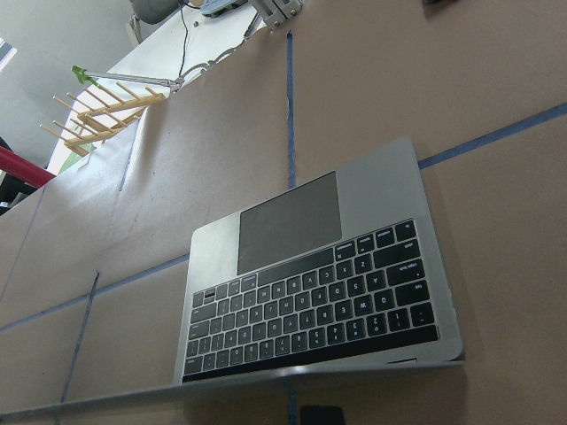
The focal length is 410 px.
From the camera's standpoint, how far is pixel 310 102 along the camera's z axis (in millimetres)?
538

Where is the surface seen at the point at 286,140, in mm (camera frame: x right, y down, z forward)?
(3, -92, 532)

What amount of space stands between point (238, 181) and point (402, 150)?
237 mm

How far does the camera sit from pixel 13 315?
81.8 centimetres

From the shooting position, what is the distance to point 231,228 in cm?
50.3

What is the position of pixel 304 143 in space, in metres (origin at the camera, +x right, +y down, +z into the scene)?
(0.024, -0.083, 0.506)

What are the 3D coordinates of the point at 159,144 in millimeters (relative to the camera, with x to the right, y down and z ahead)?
(-234, -124, 764)

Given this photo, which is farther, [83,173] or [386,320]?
[83,173]

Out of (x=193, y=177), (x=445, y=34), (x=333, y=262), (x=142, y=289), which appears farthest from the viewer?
(x=193, y=177)

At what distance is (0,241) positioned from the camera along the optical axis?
3.630 feet

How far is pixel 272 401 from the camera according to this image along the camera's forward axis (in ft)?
1.206

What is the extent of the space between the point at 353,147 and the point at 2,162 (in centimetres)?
120.8

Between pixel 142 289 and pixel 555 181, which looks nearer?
pixel 555 181

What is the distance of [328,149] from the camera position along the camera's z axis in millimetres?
475

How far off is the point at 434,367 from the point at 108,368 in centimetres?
43.4

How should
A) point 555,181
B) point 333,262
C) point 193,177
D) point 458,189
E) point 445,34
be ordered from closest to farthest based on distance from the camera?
point 555,181
point 458,189
point 333,262
point 445,34
point 193,177

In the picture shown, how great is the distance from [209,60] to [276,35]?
388 millimetres

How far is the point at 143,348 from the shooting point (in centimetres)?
51.7

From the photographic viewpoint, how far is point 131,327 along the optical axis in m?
0.554

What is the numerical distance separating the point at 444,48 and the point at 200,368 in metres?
0.426

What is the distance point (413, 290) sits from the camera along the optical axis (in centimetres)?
32.5

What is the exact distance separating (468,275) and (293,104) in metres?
0.338

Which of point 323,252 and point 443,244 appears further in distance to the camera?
point 323,252
